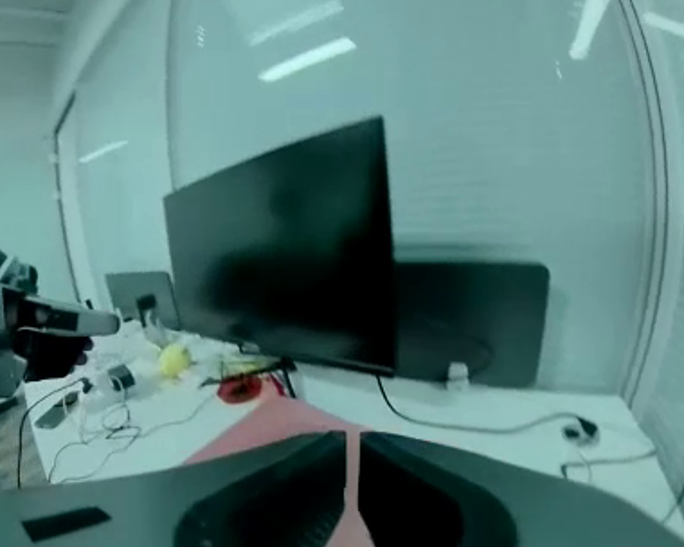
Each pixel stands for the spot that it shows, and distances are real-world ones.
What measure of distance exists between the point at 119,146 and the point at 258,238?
3.934ft

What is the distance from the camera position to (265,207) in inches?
18.38

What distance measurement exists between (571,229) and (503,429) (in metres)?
0.366

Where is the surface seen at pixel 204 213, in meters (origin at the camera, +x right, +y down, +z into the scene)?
(-0.304, -0.138, 0.568)

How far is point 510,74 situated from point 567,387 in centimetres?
60.7

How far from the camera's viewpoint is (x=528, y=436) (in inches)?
13.23

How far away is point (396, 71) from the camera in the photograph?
47.9 centimetres

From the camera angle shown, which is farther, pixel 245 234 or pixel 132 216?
pixel 132 216

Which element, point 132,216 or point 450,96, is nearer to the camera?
point 450,96

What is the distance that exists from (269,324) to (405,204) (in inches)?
14.08

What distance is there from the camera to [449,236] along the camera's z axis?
0.503 m

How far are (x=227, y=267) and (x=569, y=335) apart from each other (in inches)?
27.46

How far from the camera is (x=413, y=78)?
469 mm

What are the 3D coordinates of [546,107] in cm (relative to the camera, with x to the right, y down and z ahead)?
(35.0, -30.0, 37.5)

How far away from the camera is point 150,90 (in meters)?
0.859

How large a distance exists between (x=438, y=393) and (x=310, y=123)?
64.4 cm

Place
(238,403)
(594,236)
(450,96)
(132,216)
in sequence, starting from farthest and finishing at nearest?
1. (132,216)
2. (238,403)
3. (450,96)
4. (594,236)

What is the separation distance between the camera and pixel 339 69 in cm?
53.0

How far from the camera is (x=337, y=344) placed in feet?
1.412

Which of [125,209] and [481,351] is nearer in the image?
[481,351]

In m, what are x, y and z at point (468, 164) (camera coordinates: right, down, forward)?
(0.229, -0.203, 0.461)

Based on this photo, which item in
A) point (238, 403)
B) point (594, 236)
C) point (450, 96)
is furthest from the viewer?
point (238, 403)

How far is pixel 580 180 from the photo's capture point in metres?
0.374
